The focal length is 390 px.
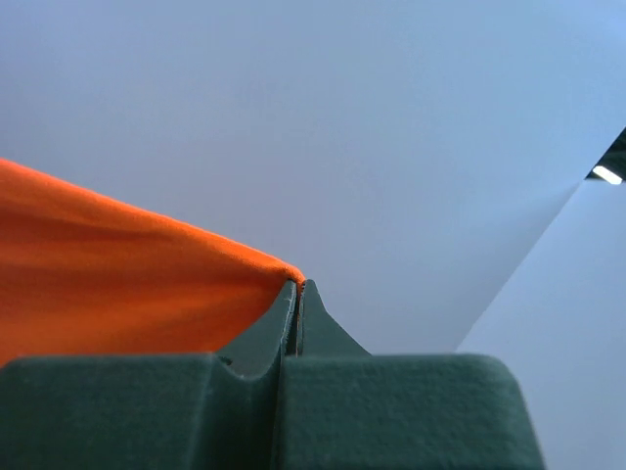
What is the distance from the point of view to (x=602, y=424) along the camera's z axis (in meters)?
0.683

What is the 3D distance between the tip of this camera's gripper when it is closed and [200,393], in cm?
11.4

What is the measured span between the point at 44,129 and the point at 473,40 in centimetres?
88.7

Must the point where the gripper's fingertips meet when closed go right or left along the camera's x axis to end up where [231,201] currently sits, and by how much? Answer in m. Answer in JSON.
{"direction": "left", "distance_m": 0.169}

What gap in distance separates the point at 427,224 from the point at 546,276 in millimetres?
228

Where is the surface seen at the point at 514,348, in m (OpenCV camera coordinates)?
(0.372, 0.207, 0.710)

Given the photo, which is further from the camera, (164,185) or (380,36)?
(164,185)

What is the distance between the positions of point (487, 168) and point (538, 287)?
0.236 m

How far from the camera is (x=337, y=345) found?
86 mm

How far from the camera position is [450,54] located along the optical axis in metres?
0.685

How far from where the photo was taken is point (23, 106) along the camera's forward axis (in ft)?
2.677

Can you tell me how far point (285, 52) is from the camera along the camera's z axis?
0.723 metres

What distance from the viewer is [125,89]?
77.7cm

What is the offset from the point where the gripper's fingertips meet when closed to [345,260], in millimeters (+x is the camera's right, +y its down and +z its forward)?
(68, 29, 643)

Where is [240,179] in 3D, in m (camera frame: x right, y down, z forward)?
(-0.155, -0.117, 0.787)

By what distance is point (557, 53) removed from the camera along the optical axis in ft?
2.163

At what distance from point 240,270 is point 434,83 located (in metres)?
0.675

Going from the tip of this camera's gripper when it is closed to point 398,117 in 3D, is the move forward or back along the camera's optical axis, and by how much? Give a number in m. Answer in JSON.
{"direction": "forward", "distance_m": 0.572}

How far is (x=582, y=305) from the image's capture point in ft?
2.041

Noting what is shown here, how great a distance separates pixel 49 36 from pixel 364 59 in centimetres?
64.3

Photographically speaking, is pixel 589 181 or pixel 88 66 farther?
pixel 88 66

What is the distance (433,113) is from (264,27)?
0.356 metres

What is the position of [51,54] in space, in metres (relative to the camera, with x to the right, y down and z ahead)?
(-0.545, -0.376, 0.782)

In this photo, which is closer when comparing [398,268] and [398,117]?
[398,117]

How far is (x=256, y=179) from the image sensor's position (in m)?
0.782
